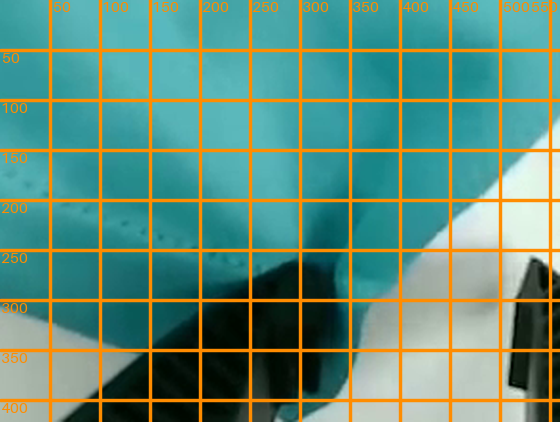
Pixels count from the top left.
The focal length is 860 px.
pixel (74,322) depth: 138 millimeters
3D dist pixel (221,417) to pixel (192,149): 40 millimeters
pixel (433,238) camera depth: 128 millimeters
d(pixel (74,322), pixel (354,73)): 59 millimeters
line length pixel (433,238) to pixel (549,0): 39 millimeters
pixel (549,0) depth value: 111 millimeters
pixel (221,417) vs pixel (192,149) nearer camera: pixel (221,417)
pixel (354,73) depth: 119 millimeters
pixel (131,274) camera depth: 133 millimeters
